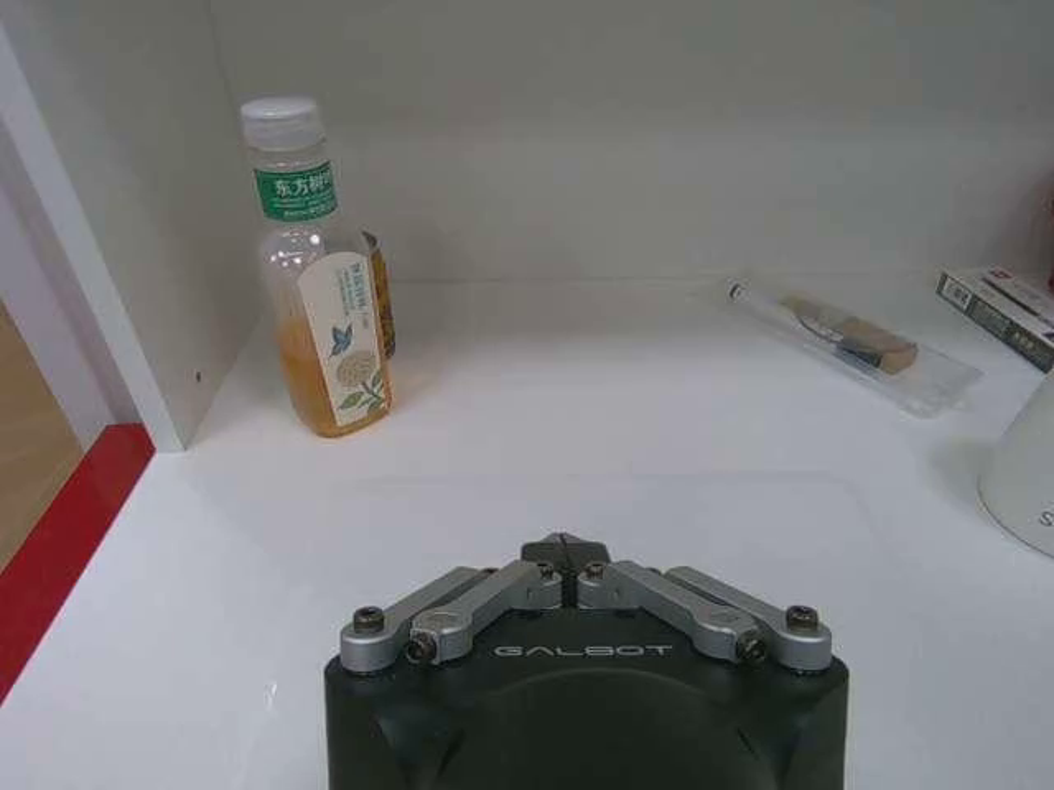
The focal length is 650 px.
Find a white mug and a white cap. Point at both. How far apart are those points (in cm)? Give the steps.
White mug: pixel (1018, 476), depth: about 33.5 cm
White cap: pixel (275, 122), depth: about 30.2 cm
Gap across the image: about 41.1 cm
Depth gap = 33.5 - 30.2 = 3.3 cm
Straight-line distance = sqrt(gap across the image^2 + depth gap^2) = sqrt(41.1^2 + 3.3^2) = 41.2 cm
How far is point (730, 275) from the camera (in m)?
0.572
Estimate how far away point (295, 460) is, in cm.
38.4
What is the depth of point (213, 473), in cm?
37.6
